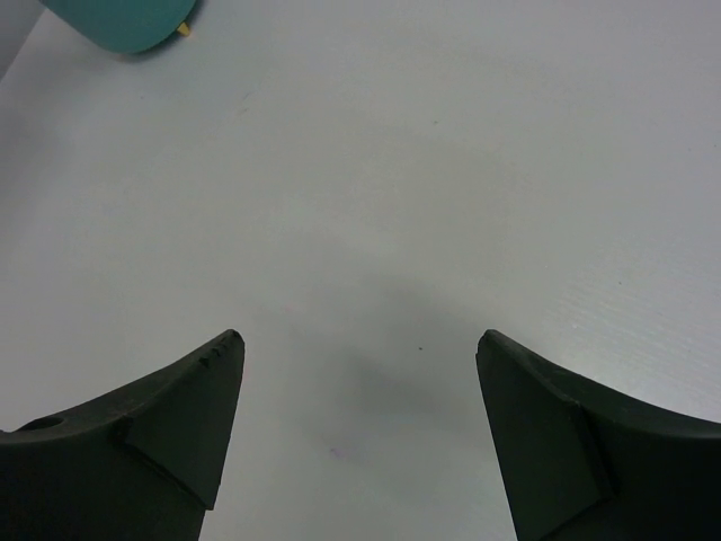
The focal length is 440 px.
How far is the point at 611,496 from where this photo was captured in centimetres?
7.0

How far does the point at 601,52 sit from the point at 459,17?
11.1 centimetres

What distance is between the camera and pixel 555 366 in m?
0.107

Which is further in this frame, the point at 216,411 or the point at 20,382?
the point at 20,382

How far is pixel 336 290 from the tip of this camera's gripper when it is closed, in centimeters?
18.1

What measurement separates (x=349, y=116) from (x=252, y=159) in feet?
0.299

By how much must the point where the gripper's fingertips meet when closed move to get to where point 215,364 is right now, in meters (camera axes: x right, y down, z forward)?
(-0.039, 0.001, -0.029)

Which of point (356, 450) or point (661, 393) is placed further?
point (356, 450)

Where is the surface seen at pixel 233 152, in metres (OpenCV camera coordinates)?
(-0.116, -0.106, 0.387)

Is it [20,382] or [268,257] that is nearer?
[268,257]

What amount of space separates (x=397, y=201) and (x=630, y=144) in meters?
0.159

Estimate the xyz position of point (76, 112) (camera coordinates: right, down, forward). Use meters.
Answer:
(-0.309, -0.172, 0.466)

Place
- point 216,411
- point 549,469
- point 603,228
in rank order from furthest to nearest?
point 603,228, point 216,411, point 549,469

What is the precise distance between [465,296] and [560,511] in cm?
21.5

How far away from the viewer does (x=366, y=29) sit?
37.4 cm

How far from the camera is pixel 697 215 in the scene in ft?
0.877

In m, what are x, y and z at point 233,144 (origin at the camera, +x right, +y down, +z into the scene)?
(-0.117, -0.113, 0.389)

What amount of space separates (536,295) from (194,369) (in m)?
0.234

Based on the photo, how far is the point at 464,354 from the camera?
291 mm

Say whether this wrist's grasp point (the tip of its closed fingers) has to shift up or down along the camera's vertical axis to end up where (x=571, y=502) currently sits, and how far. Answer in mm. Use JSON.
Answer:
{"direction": "down", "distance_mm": 20}

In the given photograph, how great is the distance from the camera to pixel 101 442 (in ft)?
0.226

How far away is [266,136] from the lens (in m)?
0.380

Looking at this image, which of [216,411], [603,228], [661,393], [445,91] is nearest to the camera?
[216,411]

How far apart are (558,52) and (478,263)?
16.6 centimetres

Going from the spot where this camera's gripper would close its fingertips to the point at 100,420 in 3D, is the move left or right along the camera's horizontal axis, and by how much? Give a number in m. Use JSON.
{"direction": "left", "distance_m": 0.044}

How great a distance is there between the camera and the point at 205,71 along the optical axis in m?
0.421

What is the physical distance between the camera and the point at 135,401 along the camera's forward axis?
87 mm
